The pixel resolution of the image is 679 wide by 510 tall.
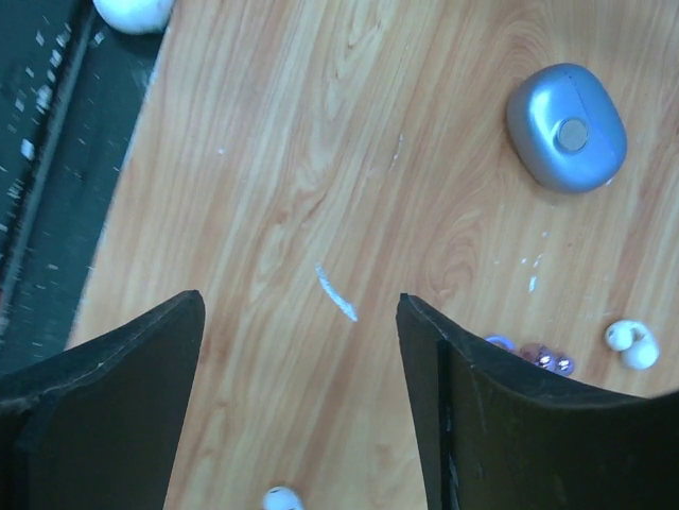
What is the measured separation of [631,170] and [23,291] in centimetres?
31.2

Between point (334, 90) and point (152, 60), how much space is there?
8.5 cm

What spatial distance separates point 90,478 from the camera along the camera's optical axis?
3.00 inches

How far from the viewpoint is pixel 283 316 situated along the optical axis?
8.60 inches

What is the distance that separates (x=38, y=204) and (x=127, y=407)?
14.7 cm

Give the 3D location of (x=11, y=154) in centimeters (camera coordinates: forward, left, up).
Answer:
(18.8, 14.2, 4.3)

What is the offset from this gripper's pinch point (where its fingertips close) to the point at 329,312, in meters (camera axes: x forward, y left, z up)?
(0.074, -0.008, -0.011)

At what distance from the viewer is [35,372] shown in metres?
0.084

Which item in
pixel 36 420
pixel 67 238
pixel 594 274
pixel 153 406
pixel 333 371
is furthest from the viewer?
pixel 594 274

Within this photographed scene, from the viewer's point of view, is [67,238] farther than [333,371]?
No

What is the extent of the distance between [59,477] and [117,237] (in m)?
0.149

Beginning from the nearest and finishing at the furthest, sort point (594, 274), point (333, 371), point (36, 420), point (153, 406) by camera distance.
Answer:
point (36, 420)
point (153, 406)
point (333, 371)
point (594, 274)

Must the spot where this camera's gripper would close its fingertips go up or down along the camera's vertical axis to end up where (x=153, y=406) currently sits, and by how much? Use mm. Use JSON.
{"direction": "down", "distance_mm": 18}

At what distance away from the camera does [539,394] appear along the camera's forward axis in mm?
67

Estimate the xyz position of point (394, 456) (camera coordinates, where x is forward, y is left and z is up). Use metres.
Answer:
(0.236, -0.028, -0.104)

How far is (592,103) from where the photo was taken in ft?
0.706

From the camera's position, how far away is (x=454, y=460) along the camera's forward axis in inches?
3.64

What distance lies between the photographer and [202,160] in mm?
205

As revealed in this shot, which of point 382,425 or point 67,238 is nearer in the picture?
point 67,238

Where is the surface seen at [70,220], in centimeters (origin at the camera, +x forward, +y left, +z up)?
(19.8, 12.1, 1.6)

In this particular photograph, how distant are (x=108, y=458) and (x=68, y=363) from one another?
0.020 metres

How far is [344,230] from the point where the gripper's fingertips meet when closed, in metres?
0.080

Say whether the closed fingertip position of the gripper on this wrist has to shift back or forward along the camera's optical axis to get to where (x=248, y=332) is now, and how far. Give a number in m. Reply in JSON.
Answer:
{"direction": "forward", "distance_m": 0.066}

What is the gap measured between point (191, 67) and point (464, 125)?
13.4 centimetres

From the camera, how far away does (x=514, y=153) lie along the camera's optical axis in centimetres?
23.8

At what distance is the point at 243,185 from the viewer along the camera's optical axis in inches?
8.27

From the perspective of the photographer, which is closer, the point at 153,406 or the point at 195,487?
the point at 153,406
